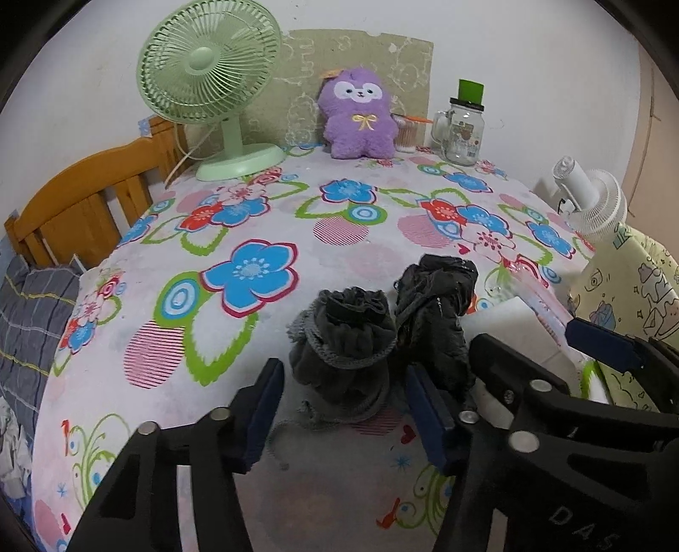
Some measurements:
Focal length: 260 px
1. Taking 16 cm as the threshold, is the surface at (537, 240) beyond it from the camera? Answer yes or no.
Yes.
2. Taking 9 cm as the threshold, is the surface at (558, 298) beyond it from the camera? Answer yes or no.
Yes.
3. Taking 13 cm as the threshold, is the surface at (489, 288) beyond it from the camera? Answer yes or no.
Yes.
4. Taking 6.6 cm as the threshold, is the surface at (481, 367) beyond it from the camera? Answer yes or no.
Yes.
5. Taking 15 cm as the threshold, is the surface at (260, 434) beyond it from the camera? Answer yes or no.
No.
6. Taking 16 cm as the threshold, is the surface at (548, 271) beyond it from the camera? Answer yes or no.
Yes.
